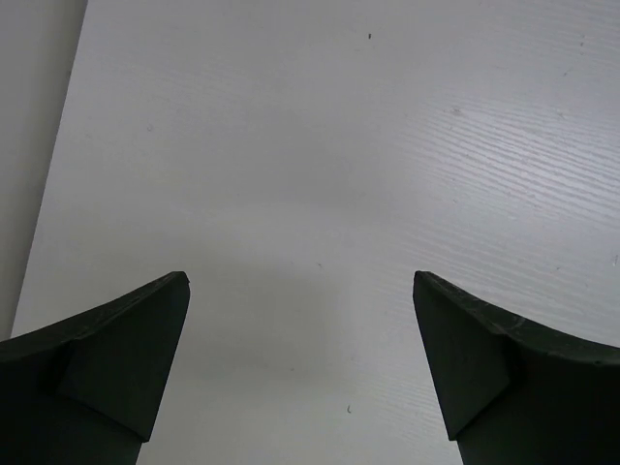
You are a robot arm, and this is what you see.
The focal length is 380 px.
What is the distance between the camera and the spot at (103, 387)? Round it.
9cm
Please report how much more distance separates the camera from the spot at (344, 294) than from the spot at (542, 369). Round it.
18cm
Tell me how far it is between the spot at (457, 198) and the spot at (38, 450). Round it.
23cm
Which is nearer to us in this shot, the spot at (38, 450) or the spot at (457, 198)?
The spot at (38, 450)
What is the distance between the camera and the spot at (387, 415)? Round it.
25cm
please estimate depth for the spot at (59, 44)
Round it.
25cm
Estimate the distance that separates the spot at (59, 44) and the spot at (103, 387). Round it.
25cm
